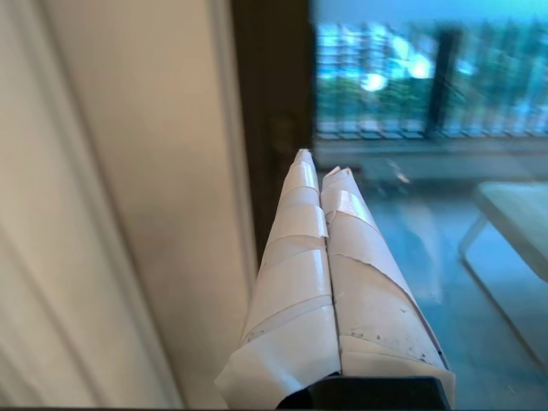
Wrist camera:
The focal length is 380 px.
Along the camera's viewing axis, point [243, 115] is 506 mm out.
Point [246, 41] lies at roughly 456 mm from the camera.
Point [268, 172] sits 552 mm from the camera.
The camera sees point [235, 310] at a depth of 711 mm.
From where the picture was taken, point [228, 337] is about 755 mm away.
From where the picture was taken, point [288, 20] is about 443 mm away.
